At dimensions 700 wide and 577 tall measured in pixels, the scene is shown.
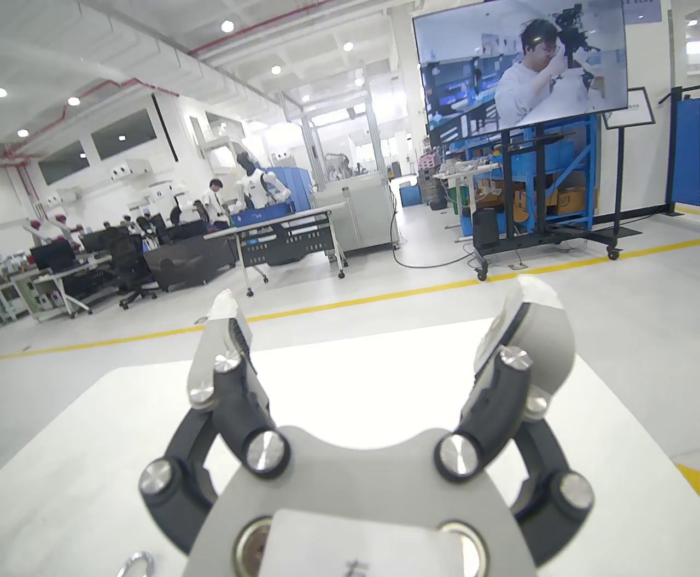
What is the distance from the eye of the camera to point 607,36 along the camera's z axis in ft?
4.950

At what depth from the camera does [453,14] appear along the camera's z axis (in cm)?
162.5

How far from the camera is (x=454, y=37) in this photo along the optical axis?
167.6 centimetres

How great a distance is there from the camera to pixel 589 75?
5.203ft

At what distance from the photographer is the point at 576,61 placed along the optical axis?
1581 mm
